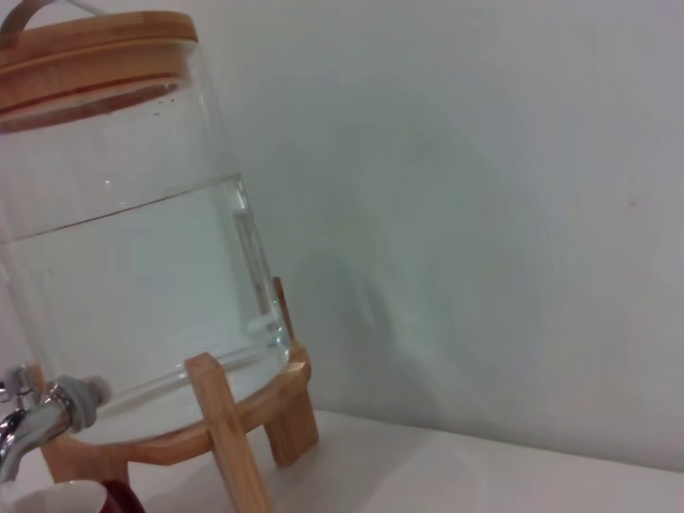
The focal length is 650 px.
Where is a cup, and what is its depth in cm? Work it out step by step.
Location: (75, 496)
Endpoints: (21, 496), (136, 496)
Size in pixels = 136 − 21 = 115 px
Physical size ≈ 6.5 cm
Depth = focal length × physical size ÷ size in pixels = 650 × 6.5 ÷ 115 = 36.7 cm
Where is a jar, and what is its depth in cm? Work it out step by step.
Location: (136, 273)
Endpoints: (64, 24), (180, 426)
Size in pixels = √((180 − 64)² + (426 − 24)²) = 418 px
Physical size ≈ 21.9 cm
Depth = focal length × physical size ÷ size in pixels = 650 × 21.9 ÷ 418 = 34.1 cm
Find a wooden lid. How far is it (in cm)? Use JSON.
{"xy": [100, 64], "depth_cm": 32.6}
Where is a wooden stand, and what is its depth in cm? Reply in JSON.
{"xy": [281, 408], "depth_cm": 38.8}
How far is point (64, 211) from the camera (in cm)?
34.1
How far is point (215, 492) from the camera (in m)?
0.505
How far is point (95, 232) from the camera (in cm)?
34.4
